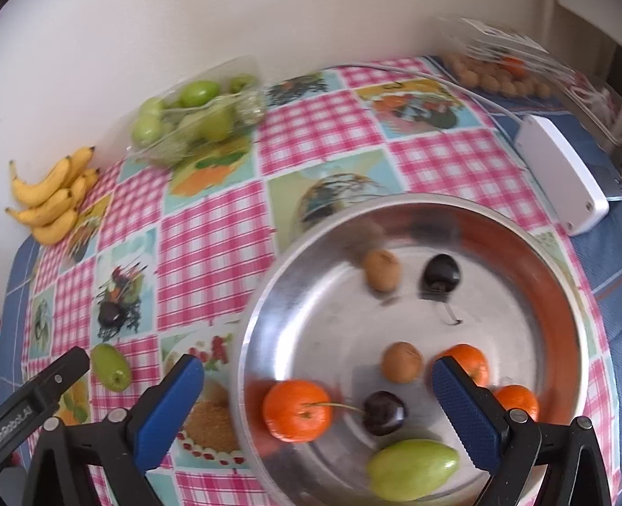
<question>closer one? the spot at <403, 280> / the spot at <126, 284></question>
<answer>The spot at <403, 280></answer>
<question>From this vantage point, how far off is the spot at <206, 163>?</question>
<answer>~29.4 cm</answer>
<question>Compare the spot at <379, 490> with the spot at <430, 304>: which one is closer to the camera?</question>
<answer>The spot at <379, 490></answer>
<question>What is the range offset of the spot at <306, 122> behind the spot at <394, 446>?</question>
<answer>~16.3 cm</answer>
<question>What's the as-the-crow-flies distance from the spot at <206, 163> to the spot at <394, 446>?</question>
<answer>~32.3 cm</answer>
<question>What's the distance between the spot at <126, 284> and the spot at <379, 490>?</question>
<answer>~29.5 cm</answer>
